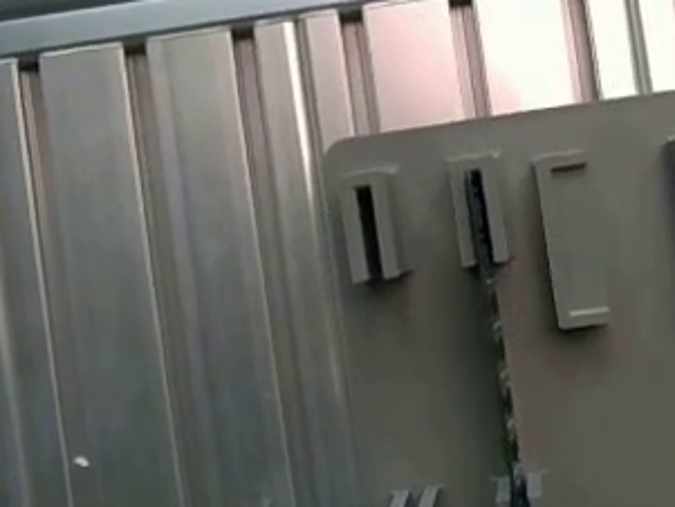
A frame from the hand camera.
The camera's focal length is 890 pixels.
Q1. Estimate depth: the holder plate at <667, 407>. Tell me briefly.
A1. Somewhere near 29.8 centimetres.

Q2. distance from camera to the point at <196, 223>? Answer in a sentence.
A2. It's about 33.1 centimetres away.

Q3. How far does the point at <153, 335> lie from the point of view of this shot? Tell me briefly.
A3. Looks like 33.5 centimetres.

Q4. How far does the point at <658, 117> lie from the point of view of this shot? Tell me briefly.
A4. 29.3 centimetres or so.

Q5. Depth estimate for the point at <629, 133>, please. Answer in a sentence.
A5. It's roughly 29.5 centimetres from the lens.

Q6. Estimate the distance between the camera and the point at <445, 297>. Tell me briefly.
A6. 31.0 centimetres.

